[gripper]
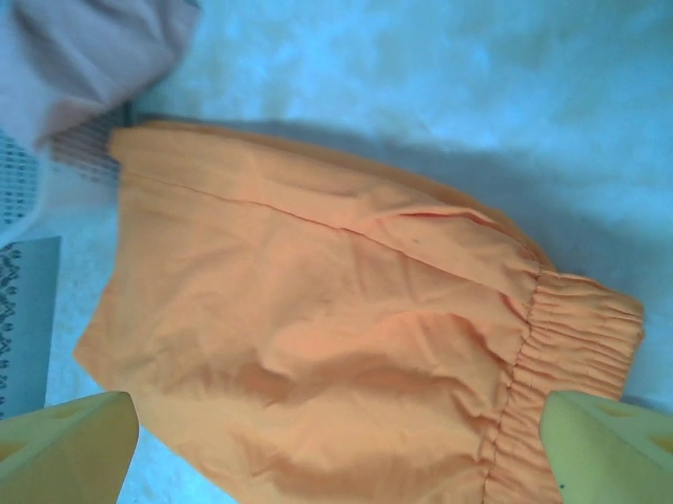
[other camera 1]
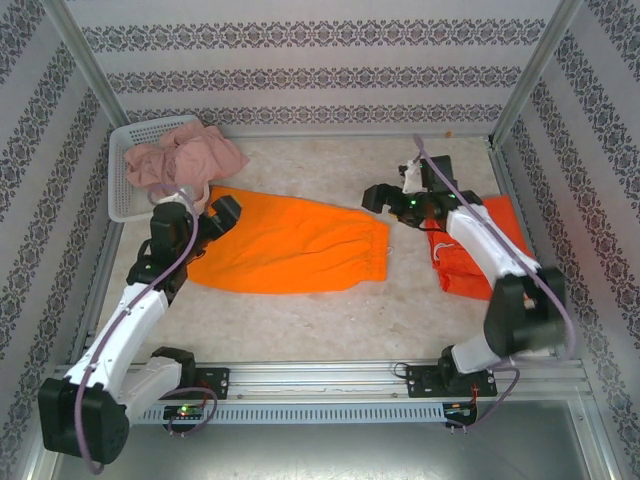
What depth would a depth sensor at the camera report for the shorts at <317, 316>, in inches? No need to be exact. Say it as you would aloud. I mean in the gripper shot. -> Ten inches.
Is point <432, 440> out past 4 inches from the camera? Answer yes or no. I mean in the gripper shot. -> Yes.
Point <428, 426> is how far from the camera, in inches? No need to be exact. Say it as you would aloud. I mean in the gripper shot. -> Eight inches.
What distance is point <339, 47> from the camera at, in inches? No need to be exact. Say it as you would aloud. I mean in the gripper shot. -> Twelve inches.
